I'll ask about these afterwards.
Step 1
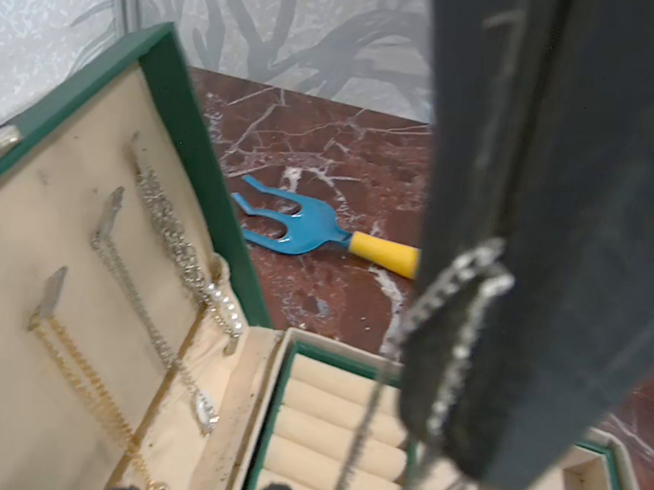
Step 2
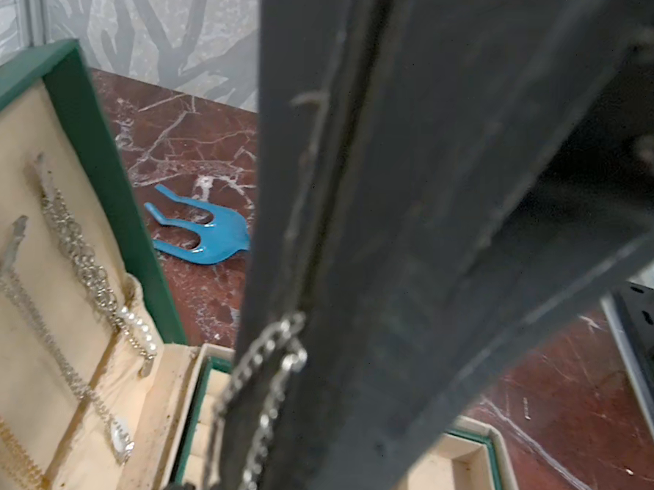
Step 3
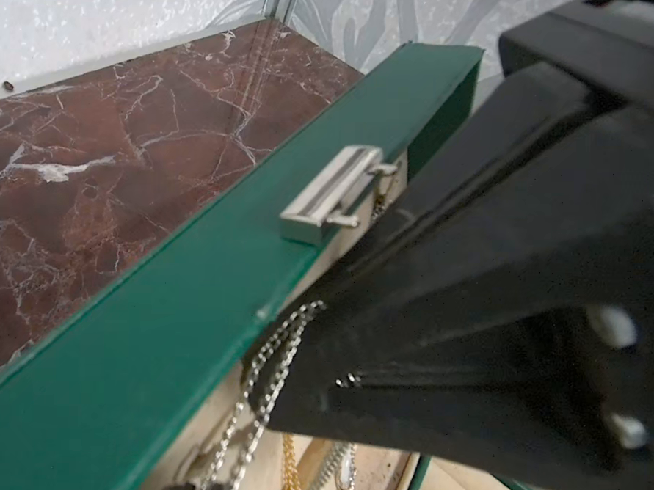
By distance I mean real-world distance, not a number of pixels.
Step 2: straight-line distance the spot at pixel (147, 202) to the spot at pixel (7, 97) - 30.8 centimeters
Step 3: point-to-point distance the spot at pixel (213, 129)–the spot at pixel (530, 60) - 39.4 centimeters
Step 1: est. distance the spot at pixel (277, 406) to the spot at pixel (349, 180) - 30.7 centimeters
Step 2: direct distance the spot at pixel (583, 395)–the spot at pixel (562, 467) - 7.4 centimeters
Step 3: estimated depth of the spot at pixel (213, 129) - 47.0 centimeters
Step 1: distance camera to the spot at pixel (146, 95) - 20.5 centimeters
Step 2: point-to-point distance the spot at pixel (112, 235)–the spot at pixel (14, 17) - 61.4 centimeters
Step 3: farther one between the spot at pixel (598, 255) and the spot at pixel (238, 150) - The spot at pixel (238, 150)
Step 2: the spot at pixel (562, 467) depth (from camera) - 37.5 centimeters
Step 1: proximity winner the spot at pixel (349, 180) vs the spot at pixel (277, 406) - The spot at pixel (277, 406)
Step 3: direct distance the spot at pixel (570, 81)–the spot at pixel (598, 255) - 3.6 centimeters
